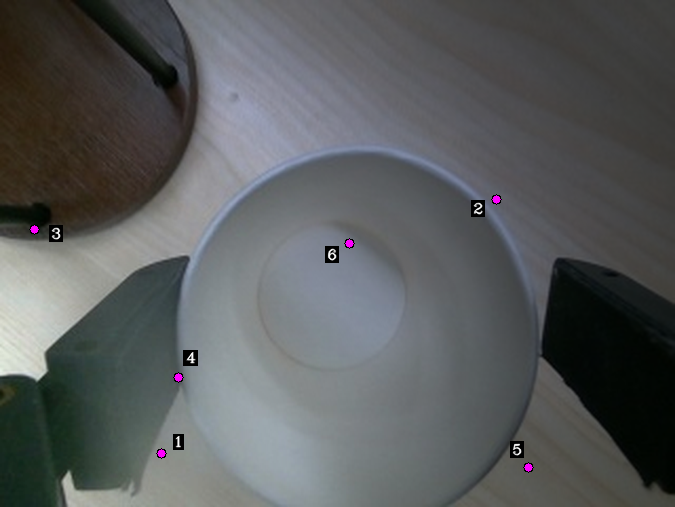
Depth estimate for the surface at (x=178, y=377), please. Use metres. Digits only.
0.088
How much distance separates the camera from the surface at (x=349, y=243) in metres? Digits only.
0.153
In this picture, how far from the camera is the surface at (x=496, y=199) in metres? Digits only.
0.170
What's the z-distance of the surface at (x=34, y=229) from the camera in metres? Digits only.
0.154
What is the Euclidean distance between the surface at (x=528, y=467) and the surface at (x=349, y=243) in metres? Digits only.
0.109
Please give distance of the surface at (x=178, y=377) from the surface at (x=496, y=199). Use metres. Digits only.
0.129
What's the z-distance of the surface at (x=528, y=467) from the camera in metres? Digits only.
0.172
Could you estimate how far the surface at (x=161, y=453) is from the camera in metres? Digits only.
0.167
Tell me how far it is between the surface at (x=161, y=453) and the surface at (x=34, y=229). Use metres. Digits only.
0.091
